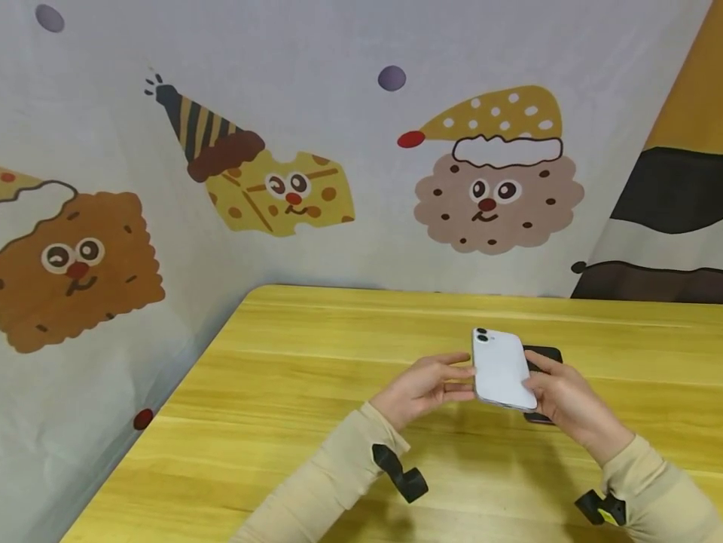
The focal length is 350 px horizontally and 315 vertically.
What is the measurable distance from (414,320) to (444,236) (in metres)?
0.184

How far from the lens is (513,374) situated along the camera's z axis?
16.31 inches

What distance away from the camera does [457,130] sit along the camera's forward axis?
19.37 inches

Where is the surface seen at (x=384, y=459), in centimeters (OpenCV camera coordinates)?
(2.4, 20.6, 35.1)

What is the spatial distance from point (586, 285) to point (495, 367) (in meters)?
0.382

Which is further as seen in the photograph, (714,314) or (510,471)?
(714,314)

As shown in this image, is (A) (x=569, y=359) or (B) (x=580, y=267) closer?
(A) (x=569, y=359)

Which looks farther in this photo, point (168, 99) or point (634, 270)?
point (634, 270)

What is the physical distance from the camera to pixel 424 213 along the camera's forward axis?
608 millimetres

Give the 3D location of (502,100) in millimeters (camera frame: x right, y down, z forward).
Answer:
(190, -254, 458)

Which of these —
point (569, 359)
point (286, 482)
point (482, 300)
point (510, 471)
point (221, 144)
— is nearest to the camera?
point (286, 482)

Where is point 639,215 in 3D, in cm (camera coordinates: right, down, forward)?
(47.8, -10.7, 55.8)

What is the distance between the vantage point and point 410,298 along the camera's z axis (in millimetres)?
725

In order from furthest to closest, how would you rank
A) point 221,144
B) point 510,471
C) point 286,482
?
point 221,144, point 510,471, point 286,482

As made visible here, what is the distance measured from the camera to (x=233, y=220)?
0.718 metres

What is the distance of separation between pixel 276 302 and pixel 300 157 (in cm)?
33.3

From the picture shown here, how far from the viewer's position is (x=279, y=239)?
0.746 meters

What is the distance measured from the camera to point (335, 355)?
62.0 centimetres

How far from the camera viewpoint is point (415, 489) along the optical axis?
1.135 ft

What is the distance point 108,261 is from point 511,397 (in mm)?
564

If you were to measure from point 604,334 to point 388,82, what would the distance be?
22.73 inches

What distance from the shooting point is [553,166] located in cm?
50.9

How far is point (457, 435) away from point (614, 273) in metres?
0.466
